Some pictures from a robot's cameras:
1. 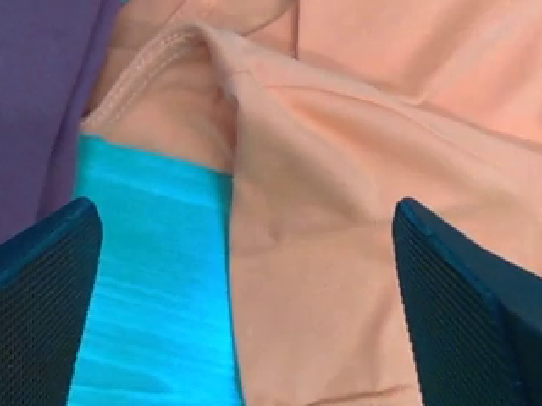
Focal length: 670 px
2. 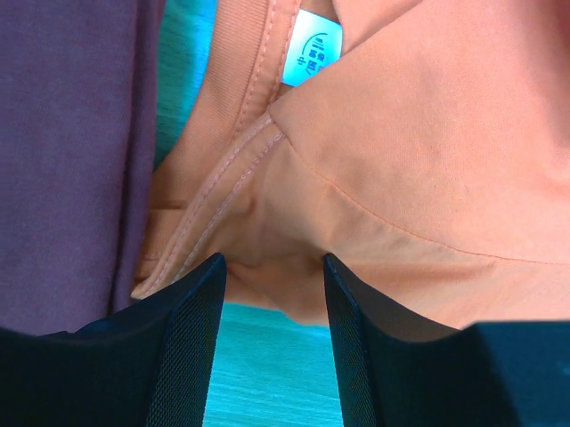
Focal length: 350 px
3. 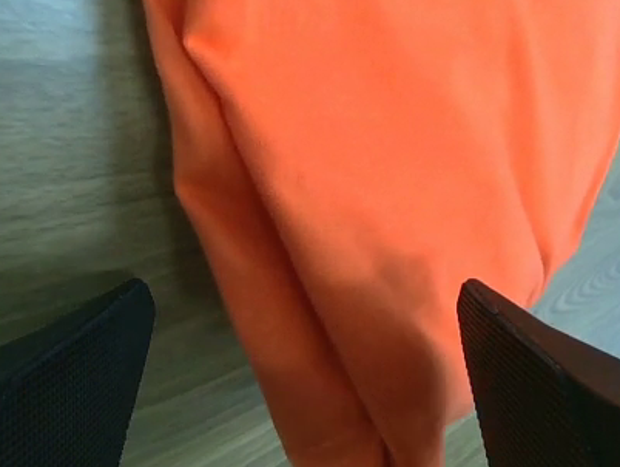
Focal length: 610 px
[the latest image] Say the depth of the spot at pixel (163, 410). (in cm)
17.4 centimetres
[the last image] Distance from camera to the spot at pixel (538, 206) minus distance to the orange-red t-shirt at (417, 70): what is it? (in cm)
6.3 centimetres
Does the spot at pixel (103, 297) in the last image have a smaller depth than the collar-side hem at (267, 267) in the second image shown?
yes
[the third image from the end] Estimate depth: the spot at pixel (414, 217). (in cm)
13.0 centimetres
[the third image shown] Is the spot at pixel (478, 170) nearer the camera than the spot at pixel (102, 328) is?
no
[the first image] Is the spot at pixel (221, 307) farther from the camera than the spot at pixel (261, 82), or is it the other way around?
the spot at pixel (221, 307)
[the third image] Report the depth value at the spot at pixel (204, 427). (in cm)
18.7 centimetres
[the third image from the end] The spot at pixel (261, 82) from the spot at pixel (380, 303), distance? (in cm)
12.2 centimetres
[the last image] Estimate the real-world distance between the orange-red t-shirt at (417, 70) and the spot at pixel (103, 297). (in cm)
9.9 centimetres
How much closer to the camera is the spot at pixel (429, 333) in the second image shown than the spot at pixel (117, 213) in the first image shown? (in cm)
23.9 centimetres
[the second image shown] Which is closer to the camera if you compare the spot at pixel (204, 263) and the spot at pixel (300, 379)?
the spot at pixel (204, 263)
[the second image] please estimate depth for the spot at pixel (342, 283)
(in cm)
10.5 centimetres
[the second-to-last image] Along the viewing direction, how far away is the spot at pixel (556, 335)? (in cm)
3.3 centimetres
